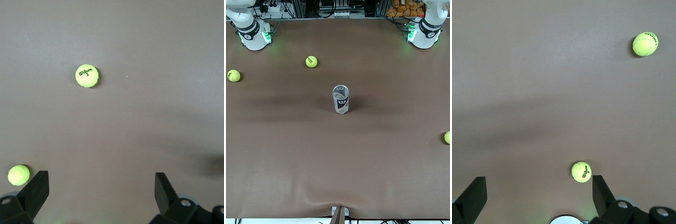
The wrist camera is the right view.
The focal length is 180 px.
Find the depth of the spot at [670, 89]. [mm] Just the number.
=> 620
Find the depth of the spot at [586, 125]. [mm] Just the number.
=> 634
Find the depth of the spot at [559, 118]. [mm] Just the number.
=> 624
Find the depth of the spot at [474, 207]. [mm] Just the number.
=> 122
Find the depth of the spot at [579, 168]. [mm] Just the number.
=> 622
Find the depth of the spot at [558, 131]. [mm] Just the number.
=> 634
